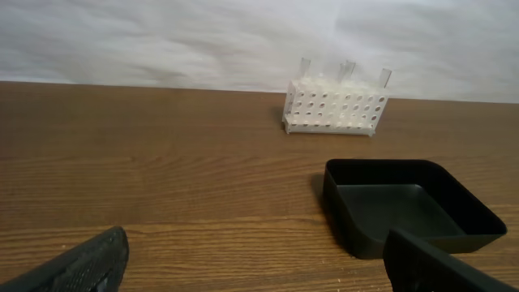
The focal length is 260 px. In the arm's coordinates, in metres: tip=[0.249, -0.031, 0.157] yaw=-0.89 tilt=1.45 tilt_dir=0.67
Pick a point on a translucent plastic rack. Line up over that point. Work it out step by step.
Translucent plastic rack: at (336, 106)
Going straight down, the gripper lands: below the image
Offset right in the image: about 0.144 m
Offset up in the image: about 0.375 m
Image right, in the arm's axes = (cos(yaw), sin(yaw)) = (cos(-0.89), sin(-0.89)) = (0.629, -0.777)
Image up, in the arm's axes = (-sin(yaw), cos(yaw)) = (0.777, 0.629)
Move = offset right * image right + offset up * image up = 0.144 * (0.629, -0.777) + 0.375 * (0.777, 0.629) = (0.382, 0.124) m
Target = tip + move = (0.249, -0.031) + (0.382, 0.124) = (0.631, 0.093) m
Length of the move = sqrt(0.382^2 + 0.124^2) = 0.402 m
Lined up before the move (within 0.02 m)? 0.402 >= 0.02, so no
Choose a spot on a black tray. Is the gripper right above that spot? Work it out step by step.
Black tray: at (384, 195)
Going straight down, the gripper lands: below the image
Offset right in the image: about 0.197 m
Offset up in the image: about 0.220 m
Image right, in the arm's axes = (cos(yaw), sin(yaw)) = (cos(-0.89), sin(-0.89)) = (0.629, -0.777)
Image up, in the arm's axes = (-sin(yaw), cos(yaw)) = (0.777, 0.629)
Move = offset right * image right + offset up * image up = 0.197 * (0.629, -0.777) + 0.220 * (0.777, 0.629) = (0.295, -0.015) m
Target = tip + move = (0.249, -0.031) + (0.295, -0.015) = (0.544, -0.046) m
Length of the move = sqrt(0.295^2 + (-0.015)^2) = 0.295 m
Lined up (within 0.02 m)? 0.295 >= 0.02, so no
